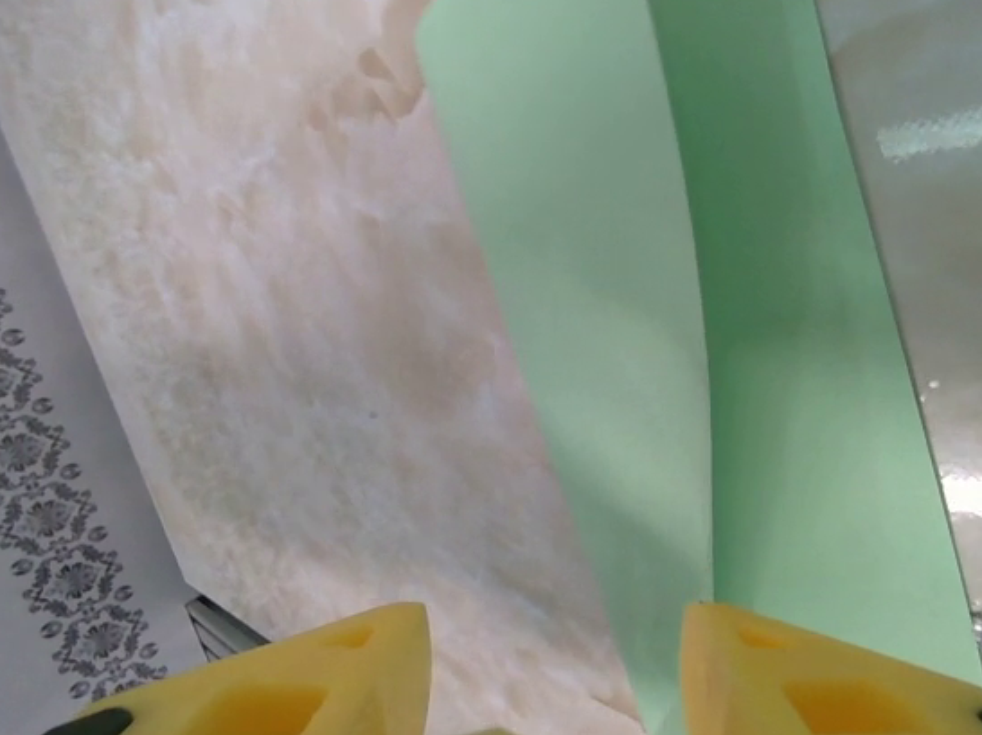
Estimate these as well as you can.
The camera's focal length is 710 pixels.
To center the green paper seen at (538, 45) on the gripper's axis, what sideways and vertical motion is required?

Left 0.1 in, then up 2.7 in.

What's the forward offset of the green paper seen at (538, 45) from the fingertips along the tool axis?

Approx. 3.7 in.

